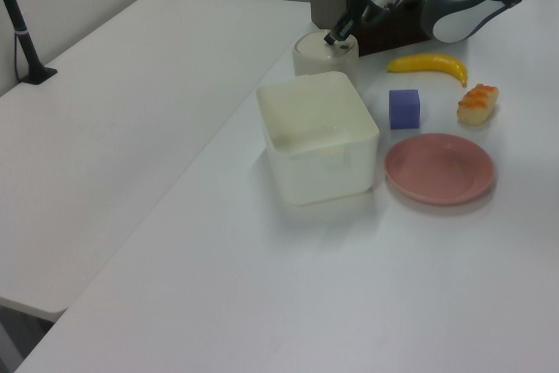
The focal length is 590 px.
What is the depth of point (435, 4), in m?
1.010
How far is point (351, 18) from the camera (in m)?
1.155
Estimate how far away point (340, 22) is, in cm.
120.5
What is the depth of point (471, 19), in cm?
99.7
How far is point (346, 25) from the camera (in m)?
1.164
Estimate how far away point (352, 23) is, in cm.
116.4
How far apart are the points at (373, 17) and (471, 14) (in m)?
0.213
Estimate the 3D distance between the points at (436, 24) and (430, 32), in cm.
2.8
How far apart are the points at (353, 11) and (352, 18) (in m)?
0.015
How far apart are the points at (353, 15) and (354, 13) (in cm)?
0.5
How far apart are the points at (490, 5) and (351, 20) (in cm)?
28.4
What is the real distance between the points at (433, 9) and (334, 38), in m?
0.281
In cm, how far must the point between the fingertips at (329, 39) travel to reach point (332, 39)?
2.6
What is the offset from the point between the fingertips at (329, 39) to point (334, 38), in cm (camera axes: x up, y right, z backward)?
-0.3, 1.1, 2.8
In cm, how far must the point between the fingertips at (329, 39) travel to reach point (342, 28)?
10.5
